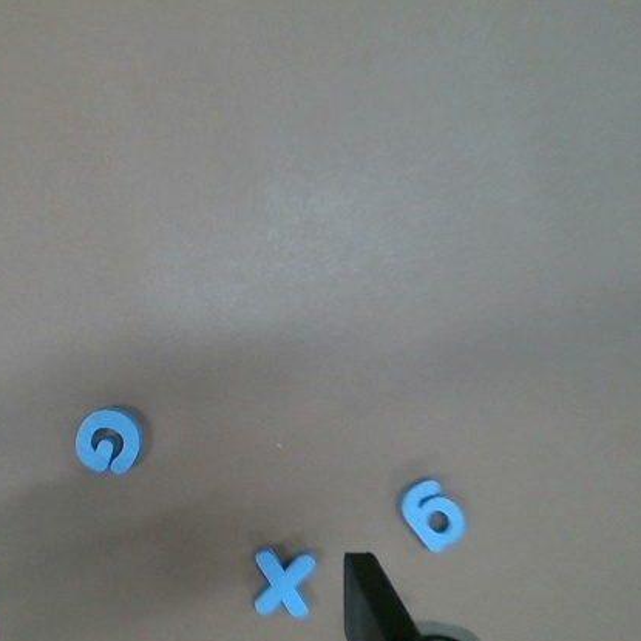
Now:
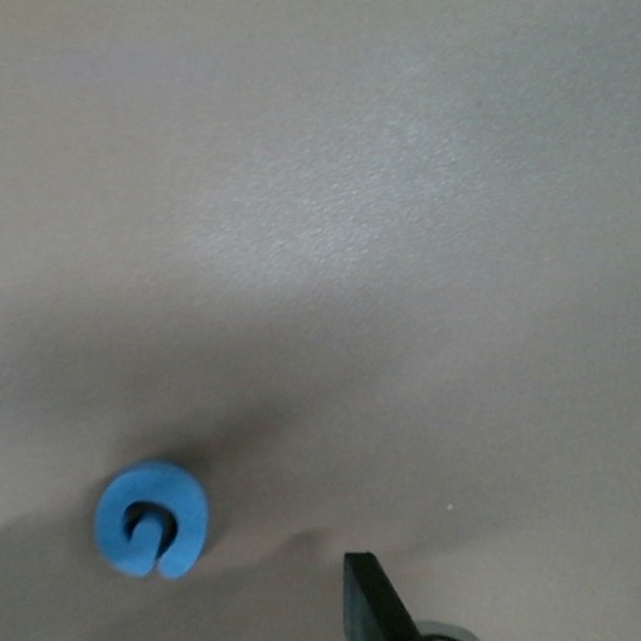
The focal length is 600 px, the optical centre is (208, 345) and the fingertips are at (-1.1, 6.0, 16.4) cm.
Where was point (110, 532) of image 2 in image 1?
[85, 445]
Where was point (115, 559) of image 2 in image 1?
[85, 458]
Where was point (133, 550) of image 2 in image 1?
[96, 455]
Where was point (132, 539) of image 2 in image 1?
[96, 450]
